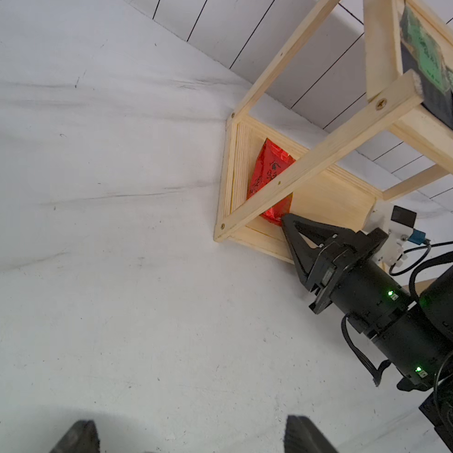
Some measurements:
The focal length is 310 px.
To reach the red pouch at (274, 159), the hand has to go right.
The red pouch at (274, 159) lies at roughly 0.395 metres from the camera.
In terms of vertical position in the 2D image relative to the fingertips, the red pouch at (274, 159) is further up.
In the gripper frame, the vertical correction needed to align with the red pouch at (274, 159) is 0.010 metres up.
